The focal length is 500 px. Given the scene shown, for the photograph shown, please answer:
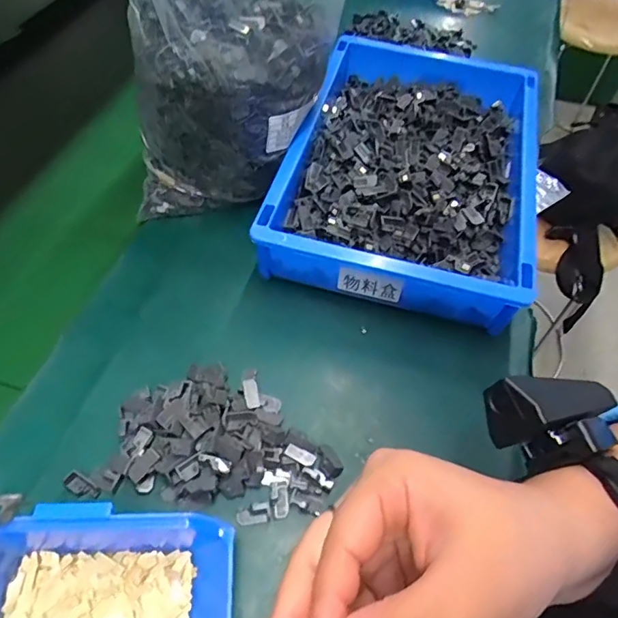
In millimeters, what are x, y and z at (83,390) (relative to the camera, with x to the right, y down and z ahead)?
(-163, 59, 360)

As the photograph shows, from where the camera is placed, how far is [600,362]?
129.7 cm

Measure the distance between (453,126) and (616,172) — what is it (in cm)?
53.3

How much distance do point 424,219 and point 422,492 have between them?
265 millimetres

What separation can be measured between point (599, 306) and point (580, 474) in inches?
50.07

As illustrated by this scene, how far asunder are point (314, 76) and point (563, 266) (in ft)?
2.111

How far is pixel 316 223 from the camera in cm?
41.8

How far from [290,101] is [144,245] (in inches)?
6.80

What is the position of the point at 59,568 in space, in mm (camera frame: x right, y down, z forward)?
(-144, 150, 288)

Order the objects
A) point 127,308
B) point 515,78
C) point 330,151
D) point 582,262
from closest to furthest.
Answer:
point 127,308
point 330,151
point 515,78
point 582,262

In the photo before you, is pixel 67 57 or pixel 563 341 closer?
pixel 67 57

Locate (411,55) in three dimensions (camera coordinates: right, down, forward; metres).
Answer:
(0.104, -0.257, 0.505)

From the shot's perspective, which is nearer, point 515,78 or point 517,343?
point 517,343

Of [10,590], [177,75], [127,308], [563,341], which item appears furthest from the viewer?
[563,341]

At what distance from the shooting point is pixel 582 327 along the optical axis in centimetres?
129.8

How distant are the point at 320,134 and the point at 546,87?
1.119 ft

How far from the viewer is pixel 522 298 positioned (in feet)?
1.137

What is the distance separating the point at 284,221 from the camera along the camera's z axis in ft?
1.398

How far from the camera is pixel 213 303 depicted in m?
0.414

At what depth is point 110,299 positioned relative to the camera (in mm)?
395

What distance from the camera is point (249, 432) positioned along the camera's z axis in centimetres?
33.7

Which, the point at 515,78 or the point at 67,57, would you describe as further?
the point at 67,57

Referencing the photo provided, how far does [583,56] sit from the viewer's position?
1.343m
